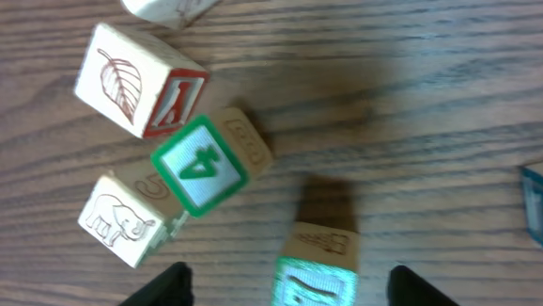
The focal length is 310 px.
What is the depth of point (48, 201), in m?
0.166
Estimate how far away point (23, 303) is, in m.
0.189
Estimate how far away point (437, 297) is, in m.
0.071
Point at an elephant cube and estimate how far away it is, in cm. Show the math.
Position in the image: (316, 264)
Endpoints: (276, 270), (356, 286)
Apparent size = √((356 - 276)² + (286 - 270)²) = 82 px
Physical size ≈ 2.9 cm
Depth = focal length × physical size / apparent size = 310 × 2.9 / 82 = 11.0 cm
